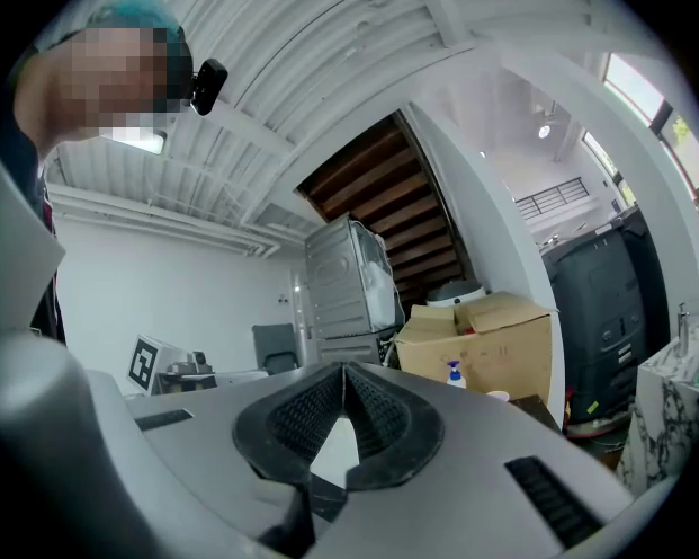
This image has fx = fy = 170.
camera depth of the spot at pixel [448, 326]:
0.8 meters
farther of the spot at pixel [239, 302] and the spot at pixel [279, 123]:
The spot at pixel [239, 302]
additional distance the spot at pixel [252, 348] beyond the spot at pixel [278, 201]:
0.3 meters
foreground pick, the spot at pixel [476, 149] vs the spot at pixel [368, 192]:
The spot at pixel [476, 149]
